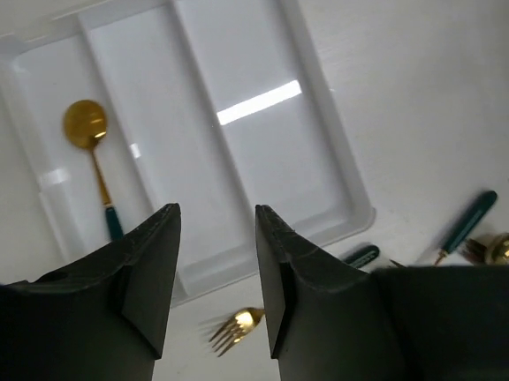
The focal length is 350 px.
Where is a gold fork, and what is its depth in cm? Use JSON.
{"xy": [240, 324], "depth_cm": 34.1}
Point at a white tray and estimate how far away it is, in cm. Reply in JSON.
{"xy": [184, 55], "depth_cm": 32.7}
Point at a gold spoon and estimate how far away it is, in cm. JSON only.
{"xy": [83, 118], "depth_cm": 31.1}
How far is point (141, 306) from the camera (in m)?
0.090
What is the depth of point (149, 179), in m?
0.327
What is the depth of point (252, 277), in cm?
34.2
